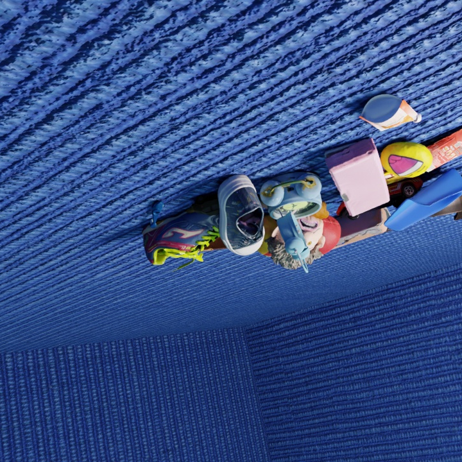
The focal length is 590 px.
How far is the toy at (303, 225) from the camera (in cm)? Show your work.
Endpoints: (324, 202), (275, 263)
Actual size ≈ 16.9 cm
Size in pixels = √((324 - 275)² + (263 - 202)²) = 78 px
Distance from the camera = focal length · actual size / size in pixels = 590 · 16.9 / 78 = 127.8 cm
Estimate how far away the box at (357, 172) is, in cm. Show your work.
Endpoints: (347, 144), (369, 210)
Actual size ≈ 12.8 cm
Size in pixels = √((369 - 347)² + (210 - 144)²) = 70 px
Distance from the camera = focal length · actual size / size in pixels = 590 · 12.8 / 70 = 107.9 cm
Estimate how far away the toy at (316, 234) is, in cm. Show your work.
Endpoints: (264, 238), (340, 236)
Actual size ≈ 17.8 cm
Size in pixels = √((340 - 264)² + (238 - 236)²) = 76 px
Distance from the camera = focal length · actual size / size in pixels = 590 · 17.8 / 76 = 138.2 cm
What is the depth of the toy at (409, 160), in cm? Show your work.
Endpoints: (380, 160), (432, 160)
Actual size ≈ 9.3 cm
Size in pixels = 432 - 380 = 52 px
Distance from the camera = focal length · actual size / size in pixels = 590 · 9.3 / 52 = 105.5 cm
